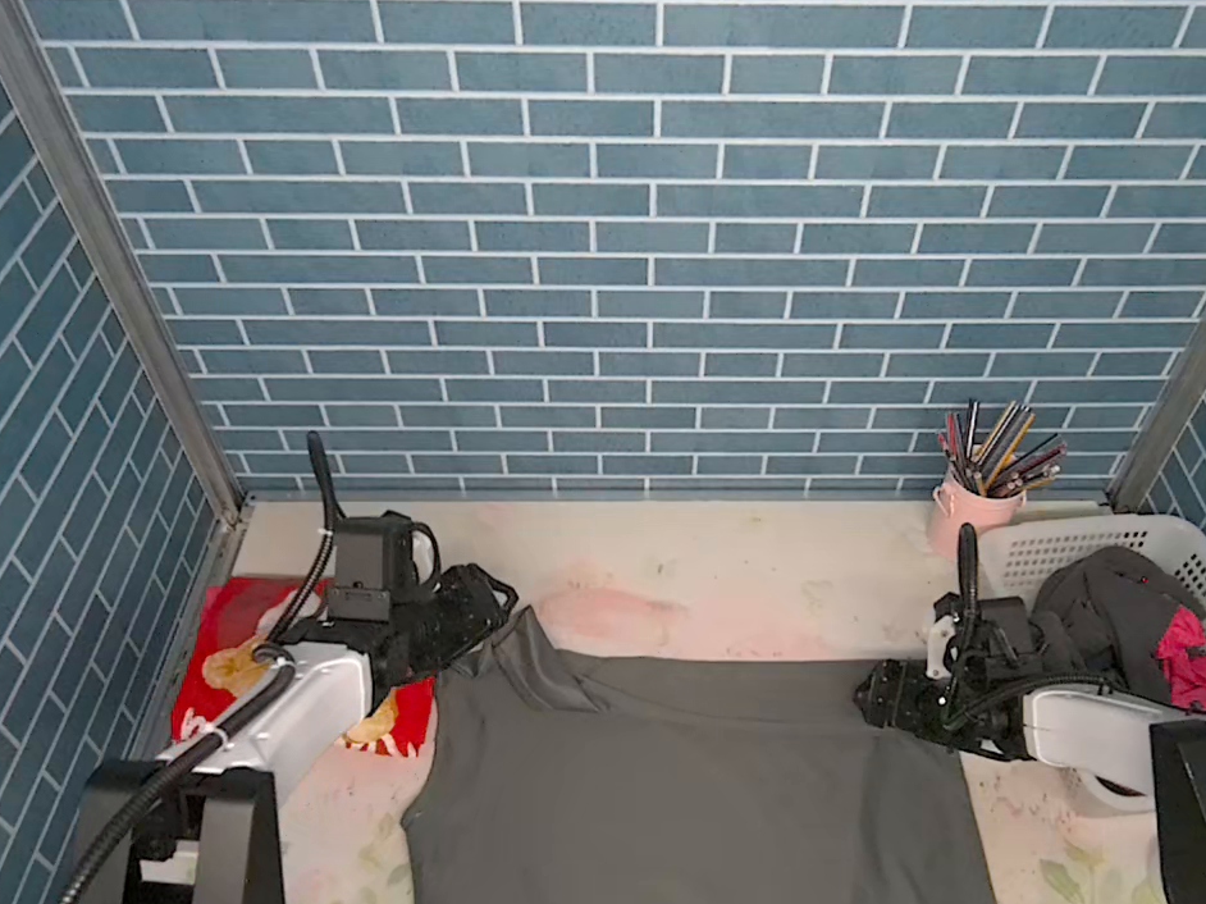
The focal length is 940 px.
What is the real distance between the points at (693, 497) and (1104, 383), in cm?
52.0
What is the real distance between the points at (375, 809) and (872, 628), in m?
0.59
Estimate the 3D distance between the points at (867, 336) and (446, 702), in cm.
63.0
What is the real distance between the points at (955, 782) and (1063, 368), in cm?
51.8
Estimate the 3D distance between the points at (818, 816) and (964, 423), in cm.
50.0
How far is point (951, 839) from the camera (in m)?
0.94
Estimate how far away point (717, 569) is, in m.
1.17
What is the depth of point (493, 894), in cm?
89.5
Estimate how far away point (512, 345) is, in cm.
109.6
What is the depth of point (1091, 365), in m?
1.12
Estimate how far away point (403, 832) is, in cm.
93.0
